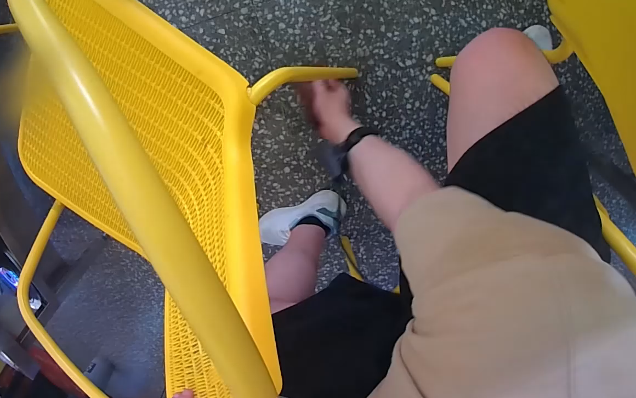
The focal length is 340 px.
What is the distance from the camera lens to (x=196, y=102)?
40.4 centimetres

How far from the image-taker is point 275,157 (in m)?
0.890

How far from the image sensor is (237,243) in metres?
0.311

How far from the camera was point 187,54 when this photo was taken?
368mm

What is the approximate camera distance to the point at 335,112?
22.51 inches

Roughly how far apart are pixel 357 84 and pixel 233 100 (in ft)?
1.463

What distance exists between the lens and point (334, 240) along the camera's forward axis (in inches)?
41.09

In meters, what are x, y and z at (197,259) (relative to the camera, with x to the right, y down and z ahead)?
(-0.051, 0.028, 0.139)

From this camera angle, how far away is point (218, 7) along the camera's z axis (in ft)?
2.224

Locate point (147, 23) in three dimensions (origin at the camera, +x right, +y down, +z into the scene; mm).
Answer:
(-220, -213, 347)

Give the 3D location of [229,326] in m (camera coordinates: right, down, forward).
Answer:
(-0.041, 0.062, 0.148)

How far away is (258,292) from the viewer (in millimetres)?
271

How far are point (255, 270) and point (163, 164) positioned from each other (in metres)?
0.272

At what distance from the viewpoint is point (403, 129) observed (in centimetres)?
82.4

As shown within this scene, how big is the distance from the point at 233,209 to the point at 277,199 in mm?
624
